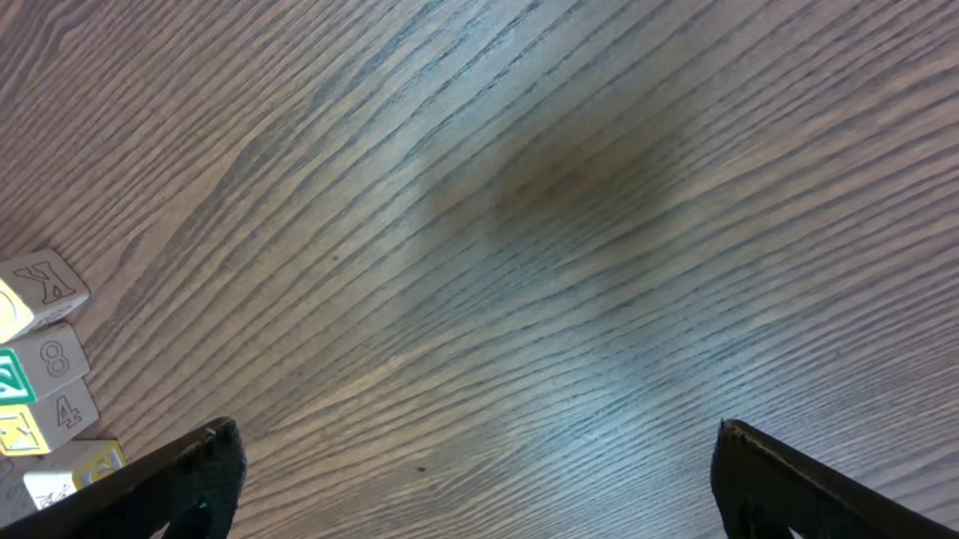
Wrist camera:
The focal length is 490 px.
> Should the hand be moved left or right to match up with the cream cube at (x=45, y=291)?
Left
> how much left or right till im lined up with the pale wooden block at (x=41, y=425)
Left by 223 mm
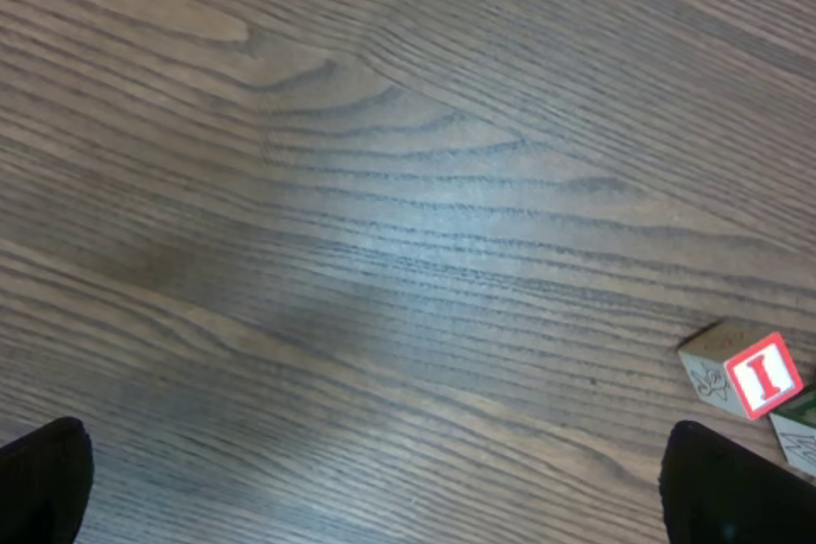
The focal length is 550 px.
> Should the hand be moved left or right to match up with the pale wooden block at (x=735, y=357)?
Right
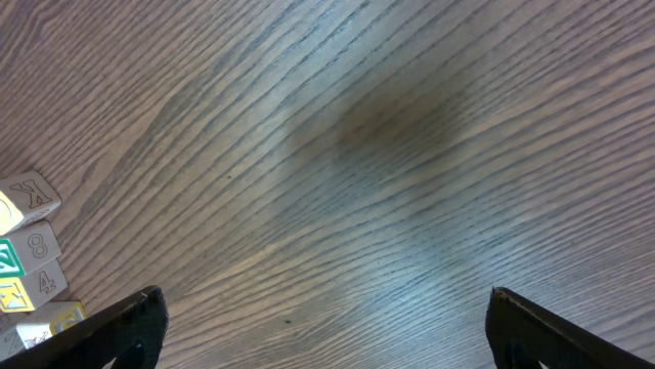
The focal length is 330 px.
> Should the hand be moved left or right to match up with the pale wooden block at (x=31, y=290)?
Left
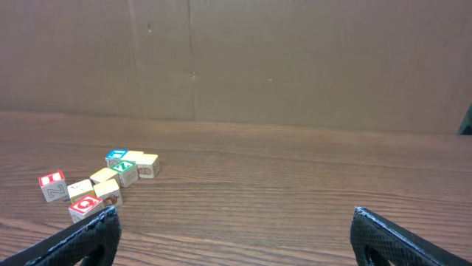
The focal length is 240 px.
> Should the hand be moved left or right to match up with the pale wooden block at (x=53, y=184)?
Left
